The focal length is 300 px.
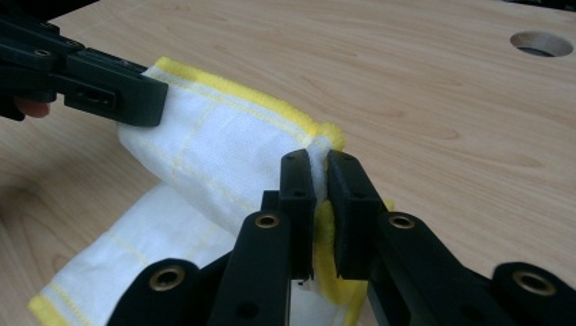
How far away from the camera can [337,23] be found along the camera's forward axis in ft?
1.11

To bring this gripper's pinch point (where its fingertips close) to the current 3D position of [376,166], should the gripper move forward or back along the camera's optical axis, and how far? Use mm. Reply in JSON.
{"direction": "forward", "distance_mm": 86}

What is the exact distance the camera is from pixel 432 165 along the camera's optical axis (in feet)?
0.64

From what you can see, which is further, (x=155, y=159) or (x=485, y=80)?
(x=485, y=80)

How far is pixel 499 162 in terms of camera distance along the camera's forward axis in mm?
193

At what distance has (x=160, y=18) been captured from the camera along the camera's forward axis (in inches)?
15.36

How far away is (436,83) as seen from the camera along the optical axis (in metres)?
0.25

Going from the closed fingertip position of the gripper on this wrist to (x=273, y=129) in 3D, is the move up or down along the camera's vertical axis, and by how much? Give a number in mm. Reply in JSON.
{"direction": "up", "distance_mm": 18}

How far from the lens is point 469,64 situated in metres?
0.27

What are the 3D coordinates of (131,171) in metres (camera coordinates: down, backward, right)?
(0.007, -0.213, -0.113)

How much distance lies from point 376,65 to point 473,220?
0.548ft

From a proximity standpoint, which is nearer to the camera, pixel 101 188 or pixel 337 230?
pixel 337 230

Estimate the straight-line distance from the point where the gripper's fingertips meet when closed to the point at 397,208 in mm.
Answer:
88

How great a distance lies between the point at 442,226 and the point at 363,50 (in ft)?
0.65

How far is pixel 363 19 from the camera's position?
34.3cm

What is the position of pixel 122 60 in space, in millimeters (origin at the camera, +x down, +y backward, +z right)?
(-50, -143, -80)

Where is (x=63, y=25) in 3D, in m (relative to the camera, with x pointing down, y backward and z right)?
(-0.190, -0.403, -0.309)

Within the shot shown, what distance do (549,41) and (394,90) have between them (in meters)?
0.19

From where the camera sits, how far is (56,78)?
0.12 meters

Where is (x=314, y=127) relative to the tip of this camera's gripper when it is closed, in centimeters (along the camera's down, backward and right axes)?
(-1.9, 1.2, 0.0)

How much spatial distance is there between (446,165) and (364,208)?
0.15 m

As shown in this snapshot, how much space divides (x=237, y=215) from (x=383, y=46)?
0.27 meters

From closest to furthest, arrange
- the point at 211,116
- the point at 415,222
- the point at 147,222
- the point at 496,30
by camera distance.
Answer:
the point at 415,222, the point at 211,116, the point at 147,222, the point at 496,30

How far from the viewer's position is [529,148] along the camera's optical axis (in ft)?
0.65

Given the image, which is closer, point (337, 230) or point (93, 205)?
point (337, 230)

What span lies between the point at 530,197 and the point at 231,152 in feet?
0.59

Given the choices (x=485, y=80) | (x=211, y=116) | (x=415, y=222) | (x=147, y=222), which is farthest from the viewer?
(x=485, y=80)
